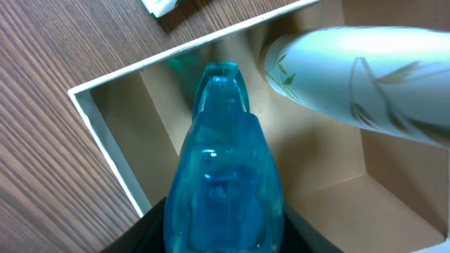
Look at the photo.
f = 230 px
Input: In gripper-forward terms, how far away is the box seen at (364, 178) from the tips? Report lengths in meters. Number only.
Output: 0.12
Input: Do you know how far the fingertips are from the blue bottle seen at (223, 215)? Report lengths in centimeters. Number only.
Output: 3
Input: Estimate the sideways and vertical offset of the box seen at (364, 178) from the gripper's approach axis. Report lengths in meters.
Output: right 0.15, down 0.08
